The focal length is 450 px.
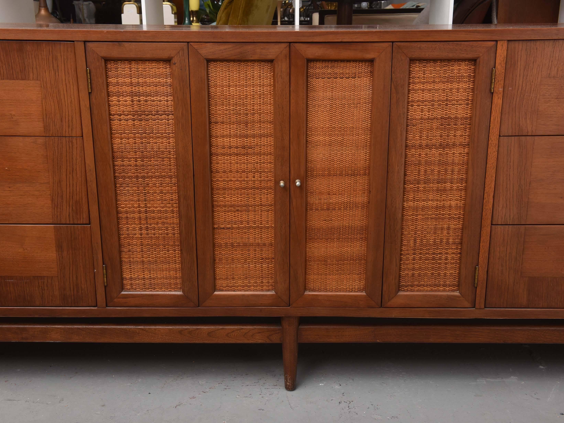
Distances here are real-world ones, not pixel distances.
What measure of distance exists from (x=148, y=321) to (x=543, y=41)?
1.16m

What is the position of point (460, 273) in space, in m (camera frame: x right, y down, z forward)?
(0.44, 0.15, 1.11)

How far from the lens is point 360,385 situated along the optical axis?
1.20 m

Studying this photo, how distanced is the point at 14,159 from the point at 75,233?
0.71 feet

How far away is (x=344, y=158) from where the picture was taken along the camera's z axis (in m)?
1.07

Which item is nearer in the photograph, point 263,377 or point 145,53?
point 145,53

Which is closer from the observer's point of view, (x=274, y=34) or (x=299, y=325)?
(x=274, y=34)

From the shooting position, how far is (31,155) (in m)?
1.06

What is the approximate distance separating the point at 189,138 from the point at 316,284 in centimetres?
47

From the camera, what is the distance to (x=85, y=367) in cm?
129

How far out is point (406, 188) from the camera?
1075 mm

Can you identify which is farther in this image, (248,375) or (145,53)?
(248,375)

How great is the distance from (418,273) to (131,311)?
728 mm

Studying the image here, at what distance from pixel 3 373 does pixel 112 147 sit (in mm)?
734

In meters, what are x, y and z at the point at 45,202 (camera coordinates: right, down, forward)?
(-0.57, -0.02, 1.08)

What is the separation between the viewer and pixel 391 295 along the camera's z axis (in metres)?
1.12

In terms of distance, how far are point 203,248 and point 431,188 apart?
57cm

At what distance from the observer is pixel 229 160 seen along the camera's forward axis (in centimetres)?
107

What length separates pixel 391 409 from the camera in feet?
3.61

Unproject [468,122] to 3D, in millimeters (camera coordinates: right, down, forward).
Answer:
(432, -207, 1040)

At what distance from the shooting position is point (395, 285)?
112 centimetres
